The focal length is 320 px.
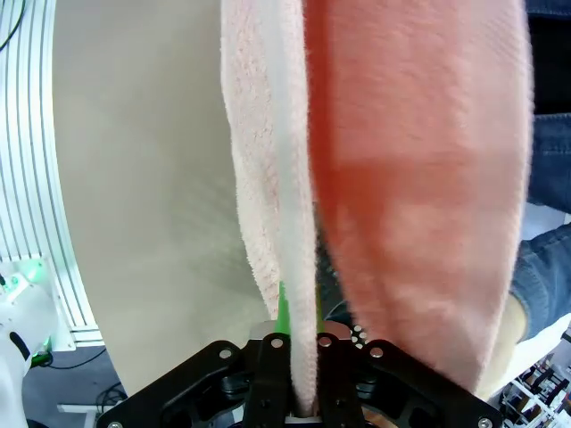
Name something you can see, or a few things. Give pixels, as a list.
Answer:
- towel (294, 177)

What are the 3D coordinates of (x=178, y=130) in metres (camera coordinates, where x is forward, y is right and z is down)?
(0.446, -0.159, -0.133)

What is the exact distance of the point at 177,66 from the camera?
417 mm

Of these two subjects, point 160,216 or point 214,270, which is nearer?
point 160,216

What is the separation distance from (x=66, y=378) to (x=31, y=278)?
1.434m

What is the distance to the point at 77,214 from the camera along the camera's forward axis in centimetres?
42.9

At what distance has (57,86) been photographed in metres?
0.367

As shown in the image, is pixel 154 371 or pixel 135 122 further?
pixel 154 371

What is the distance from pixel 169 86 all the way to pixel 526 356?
5.275 ft

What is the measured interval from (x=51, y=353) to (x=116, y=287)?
0.429 meters

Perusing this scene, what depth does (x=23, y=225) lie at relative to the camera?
520mm

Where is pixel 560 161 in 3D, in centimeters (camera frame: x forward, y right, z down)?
(28.9, 33.7, -7.2)

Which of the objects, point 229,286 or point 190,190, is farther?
point 229,286

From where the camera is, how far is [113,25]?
367mm

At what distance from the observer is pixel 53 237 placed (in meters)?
0.552

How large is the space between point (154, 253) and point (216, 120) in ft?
0.752

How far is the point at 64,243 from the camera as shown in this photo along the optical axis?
56.3 centimetres

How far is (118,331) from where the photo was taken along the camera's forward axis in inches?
19.68
